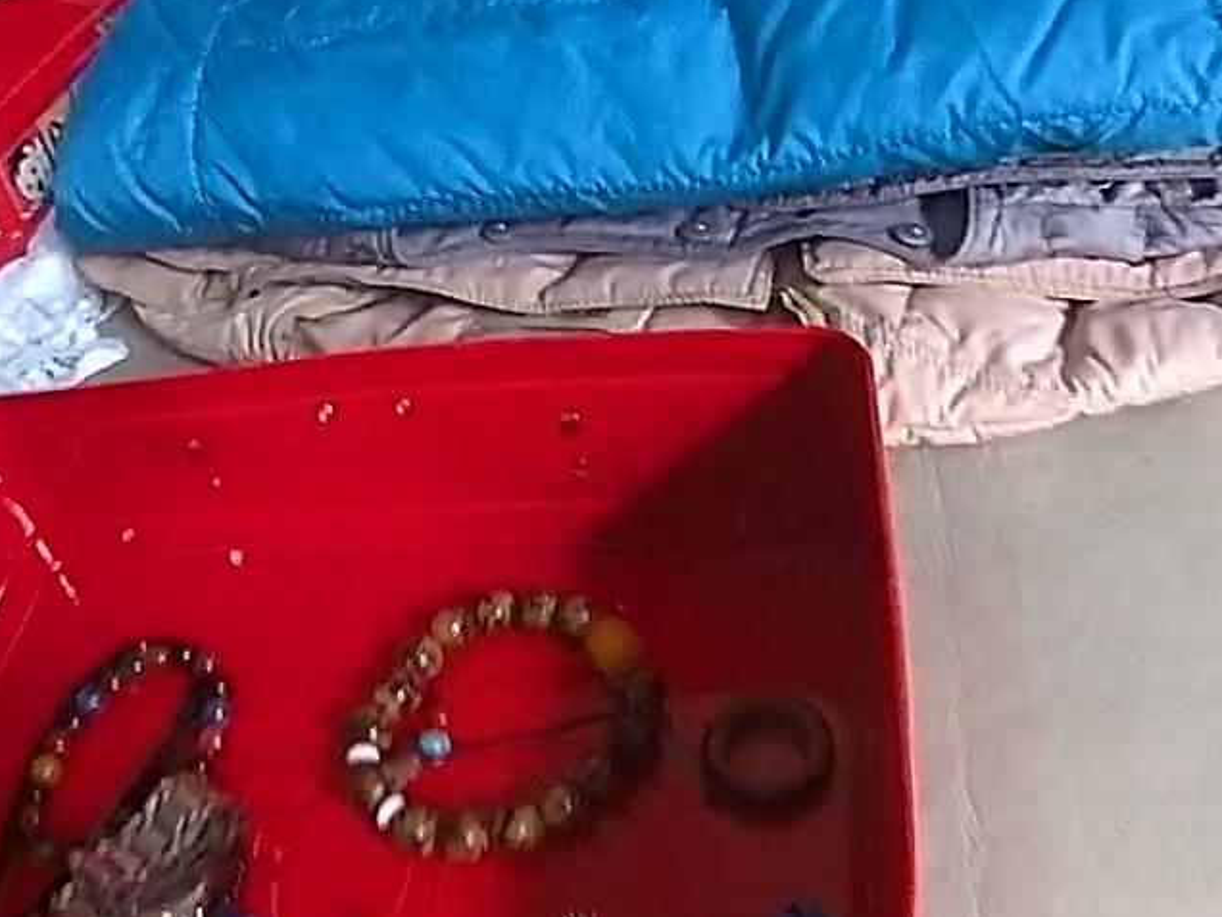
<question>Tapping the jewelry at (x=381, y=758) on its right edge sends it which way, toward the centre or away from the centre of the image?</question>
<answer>Away from the centre.</answer>
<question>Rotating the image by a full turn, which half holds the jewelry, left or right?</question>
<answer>Left.</answer>
